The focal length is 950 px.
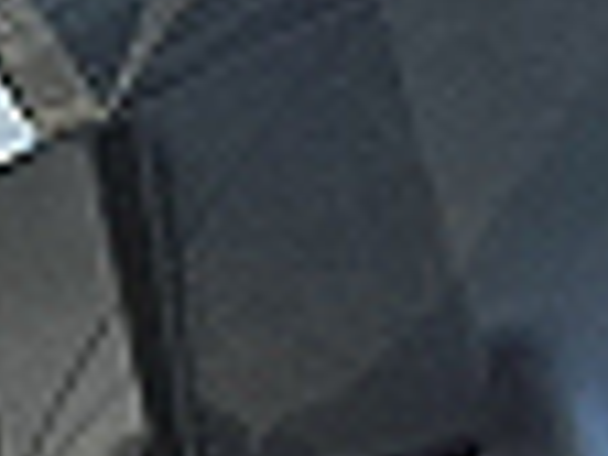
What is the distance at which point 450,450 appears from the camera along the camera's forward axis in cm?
45.3

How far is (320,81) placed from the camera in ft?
1.740

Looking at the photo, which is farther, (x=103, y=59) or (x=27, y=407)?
(x=103, y=59)

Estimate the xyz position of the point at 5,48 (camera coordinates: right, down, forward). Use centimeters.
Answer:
(-28.5, -17.1, 90.7)

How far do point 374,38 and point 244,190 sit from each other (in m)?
0.111

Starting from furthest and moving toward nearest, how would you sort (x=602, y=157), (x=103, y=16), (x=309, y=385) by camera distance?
(x=103, y=16) > (x=309, y=385) > (x=602, y=157)

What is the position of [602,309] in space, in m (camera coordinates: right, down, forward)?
(0.129, 0.035, 0.409)

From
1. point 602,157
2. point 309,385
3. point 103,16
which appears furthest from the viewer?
point 103,16

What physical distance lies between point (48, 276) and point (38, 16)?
16.41 inches

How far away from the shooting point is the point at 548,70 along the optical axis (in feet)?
1.415

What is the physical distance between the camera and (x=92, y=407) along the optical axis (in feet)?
1.738

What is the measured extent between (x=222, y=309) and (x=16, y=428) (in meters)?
0.146

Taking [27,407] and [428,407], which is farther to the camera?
[27,407]

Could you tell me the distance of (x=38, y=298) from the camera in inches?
21.88

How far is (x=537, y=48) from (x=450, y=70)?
42mm

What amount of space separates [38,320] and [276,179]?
0.540 feet

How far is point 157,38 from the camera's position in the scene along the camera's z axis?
2.749ft

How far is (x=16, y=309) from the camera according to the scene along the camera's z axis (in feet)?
1.848

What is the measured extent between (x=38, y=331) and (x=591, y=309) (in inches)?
12.43

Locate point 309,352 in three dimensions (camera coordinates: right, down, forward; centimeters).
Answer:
(0.3, 6.6, 50.0)

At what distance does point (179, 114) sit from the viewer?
0.577 m

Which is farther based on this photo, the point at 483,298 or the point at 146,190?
the point at 146,190

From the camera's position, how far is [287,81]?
542 millimetres
